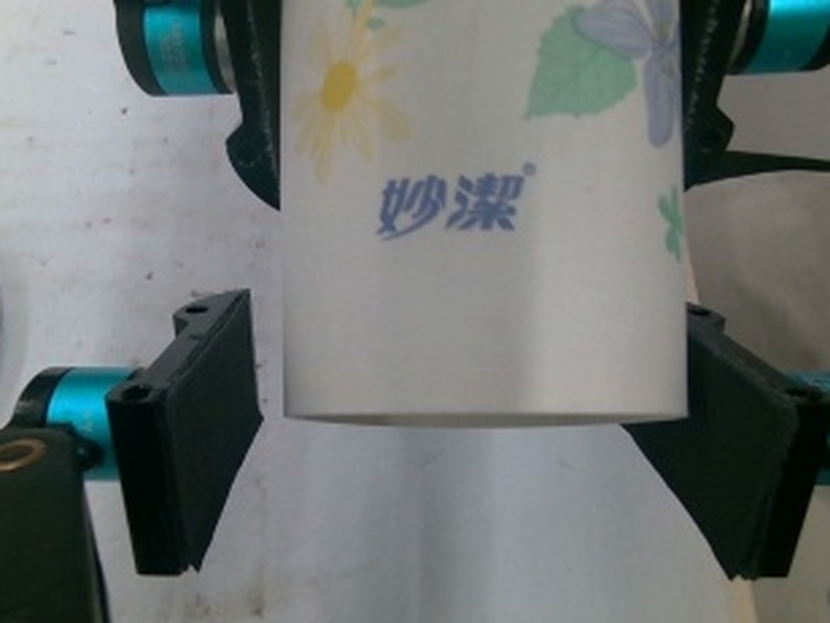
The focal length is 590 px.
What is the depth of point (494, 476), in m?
0.183
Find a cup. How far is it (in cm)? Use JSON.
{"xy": [478, 244], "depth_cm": 5.5}
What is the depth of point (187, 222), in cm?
20.7
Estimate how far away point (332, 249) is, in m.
0.064
